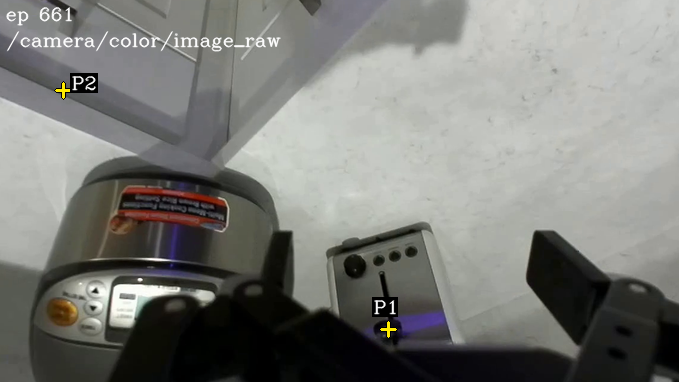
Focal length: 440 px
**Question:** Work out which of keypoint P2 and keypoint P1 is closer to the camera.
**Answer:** keypoint P2

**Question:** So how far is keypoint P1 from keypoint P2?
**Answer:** approx. 44.0 cm

